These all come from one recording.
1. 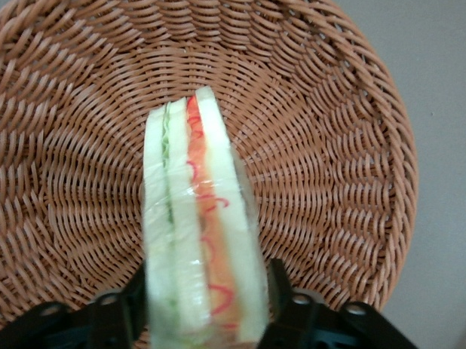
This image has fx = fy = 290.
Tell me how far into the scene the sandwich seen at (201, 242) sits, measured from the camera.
Roughly 13.1 centimetres
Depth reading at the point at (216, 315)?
Roughly 12.3 centimetres
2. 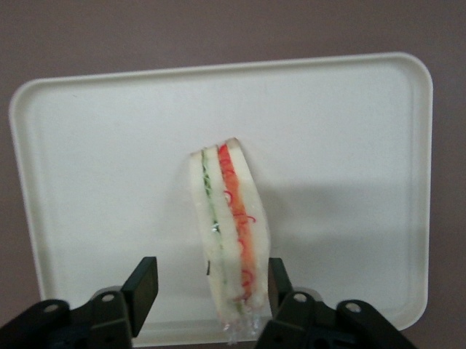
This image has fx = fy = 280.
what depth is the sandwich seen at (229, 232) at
Roughly 20.5 centimetres
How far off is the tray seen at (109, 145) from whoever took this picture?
Roughly 26.5 centimetres
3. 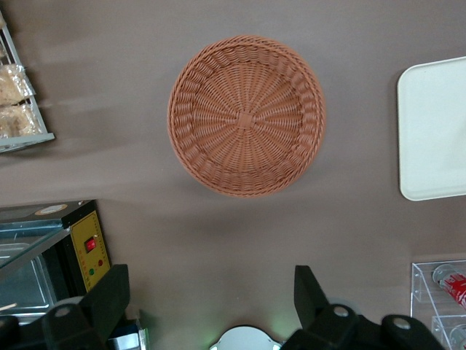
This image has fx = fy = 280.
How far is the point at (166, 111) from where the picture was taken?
Roughly 58.3 centimetres
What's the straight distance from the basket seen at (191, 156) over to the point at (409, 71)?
Roughly 44.4 centimetres
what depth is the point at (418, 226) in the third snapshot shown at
Roughly 60.1 centimetres
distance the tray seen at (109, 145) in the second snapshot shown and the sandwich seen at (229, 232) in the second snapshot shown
Roughly 14.7 centimetres
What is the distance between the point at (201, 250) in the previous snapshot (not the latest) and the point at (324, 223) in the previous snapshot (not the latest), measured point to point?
Roughly 12.3 centimetres
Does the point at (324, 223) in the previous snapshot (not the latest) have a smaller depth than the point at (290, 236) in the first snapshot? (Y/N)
N
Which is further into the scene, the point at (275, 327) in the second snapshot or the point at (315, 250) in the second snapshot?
The point at (315, 250) in the second snapshot
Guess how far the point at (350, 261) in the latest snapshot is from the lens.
Roughly 63.4 centimetres
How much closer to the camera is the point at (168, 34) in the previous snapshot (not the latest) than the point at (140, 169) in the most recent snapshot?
36.6 centimetres
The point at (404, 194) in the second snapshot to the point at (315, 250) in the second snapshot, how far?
Roughly 10.1 centimetres
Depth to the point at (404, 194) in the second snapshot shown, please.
Roughly 27.1 centimetres
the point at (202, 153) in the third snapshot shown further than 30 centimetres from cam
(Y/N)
Y
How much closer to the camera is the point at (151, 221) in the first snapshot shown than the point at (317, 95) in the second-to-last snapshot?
11.7 centimetres
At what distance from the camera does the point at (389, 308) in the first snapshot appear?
Roughly 25.2 centimetres
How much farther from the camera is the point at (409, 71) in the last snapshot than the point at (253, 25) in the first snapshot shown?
33.8 centimetres
